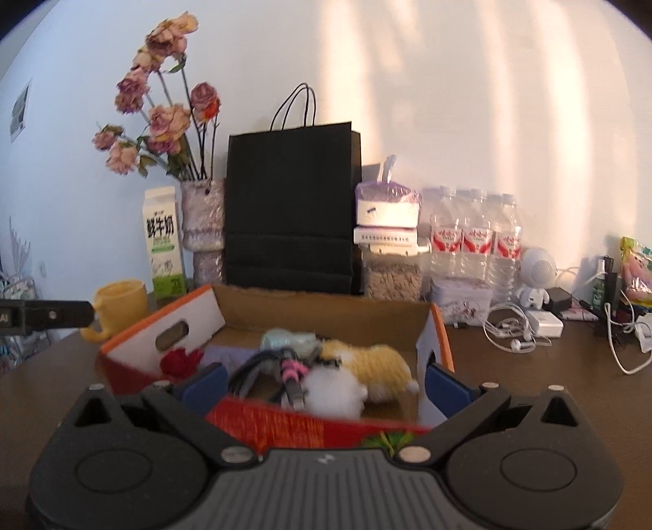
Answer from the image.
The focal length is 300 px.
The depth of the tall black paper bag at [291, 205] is 52.5 centimeters.
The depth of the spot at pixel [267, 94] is 56.9 centimeters.
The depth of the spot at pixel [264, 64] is 54.3 centimeters.
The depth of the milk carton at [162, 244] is 56.3 centimeters.
